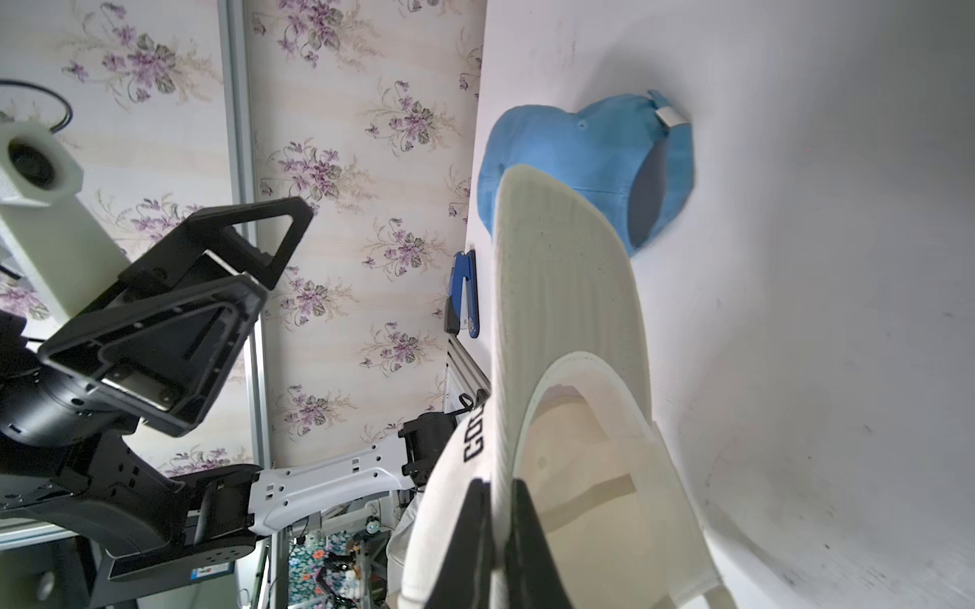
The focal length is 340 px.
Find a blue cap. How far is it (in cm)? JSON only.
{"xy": [617, 150], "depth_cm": 23.7}
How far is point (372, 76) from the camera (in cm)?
61.1
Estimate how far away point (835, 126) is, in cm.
18.2
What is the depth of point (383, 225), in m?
0.691
